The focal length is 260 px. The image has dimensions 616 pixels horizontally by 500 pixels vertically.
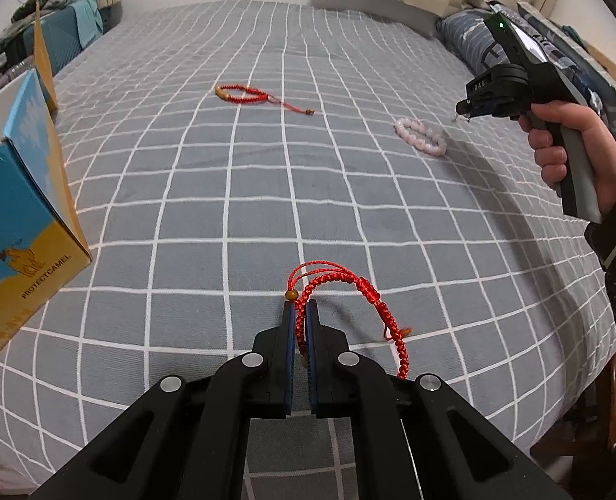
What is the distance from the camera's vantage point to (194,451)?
0.124 feet

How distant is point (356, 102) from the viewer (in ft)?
1.064

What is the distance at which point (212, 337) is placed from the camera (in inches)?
5.26

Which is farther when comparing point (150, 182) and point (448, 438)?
point (150, 182)

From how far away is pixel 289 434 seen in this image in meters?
0.114

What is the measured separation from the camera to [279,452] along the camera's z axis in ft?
0.355

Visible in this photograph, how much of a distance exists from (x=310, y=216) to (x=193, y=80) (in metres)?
0.322

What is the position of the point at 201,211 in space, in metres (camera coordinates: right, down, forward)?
(-0.077, -0.028, 0.176)

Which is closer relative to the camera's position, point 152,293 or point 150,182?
point 152,293

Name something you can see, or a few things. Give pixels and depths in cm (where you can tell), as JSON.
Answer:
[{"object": "pink bead bracelet", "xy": [422, 136]}, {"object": "gold tube", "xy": [221, 93], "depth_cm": 27.0}, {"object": "grey checked bedspread", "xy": [224, 174], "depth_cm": 20.0}, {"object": "red braided cord bracelet", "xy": [356, 292]}]

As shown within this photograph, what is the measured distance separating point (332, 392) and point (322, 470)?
3.61 inches

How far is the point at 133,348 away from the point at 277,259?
0.107 meters

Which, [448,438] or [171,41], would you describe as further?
[171,41]

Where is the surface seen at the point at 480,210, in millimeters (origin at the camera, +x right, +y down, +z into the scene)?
(187, -43, 235)

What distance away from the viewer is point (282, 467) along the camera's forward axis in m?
0.104

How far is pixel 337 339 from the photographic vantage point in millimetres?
87

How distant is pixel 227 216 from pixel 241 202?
0.017m

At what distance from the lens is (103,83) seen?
313 millimetres
